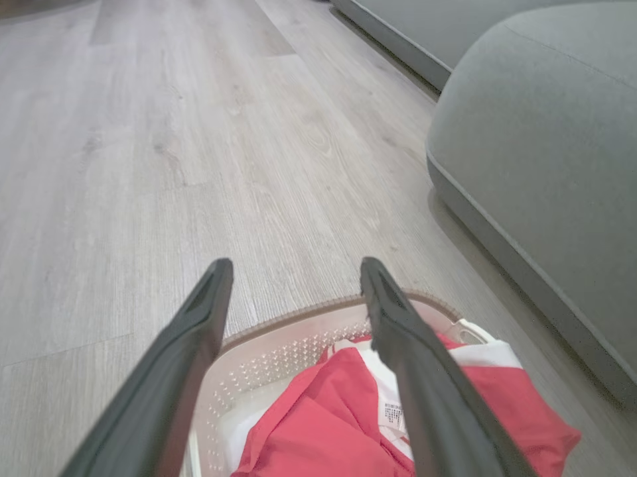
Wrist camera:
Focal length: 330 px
<question>Guess how far the surface at (296, 220) is from the lens. [centimetres] Leave out the unit.</question>
<answer>64.2</answer>
<question>closest to cam between the surface at (626, 353) and the surface at (418, 351)?</question>
<answer>surface at (418, 351)</answer>
<question>If you measured from the camera, would the surface at (64, 419) or the surface at (265, 267) be closer?</question>
<answer>surface at (64, 419)</answer>
<question>Please tell me the depth of the surface at (288, 243) as seen from the camera. [centimetres] Leave out the unit.</question>
<answer>60.4</answer>
<question>Now find how far the surface at (265, 267) is from the surface at (418, 351). [centimetres] Leave out the unit.</question>
<answer>50.6</answer>
<question>Camera distance of the surface at (587, 315) (centimetres)? Leave out the unit.</question>
<answer>39.1</answer>
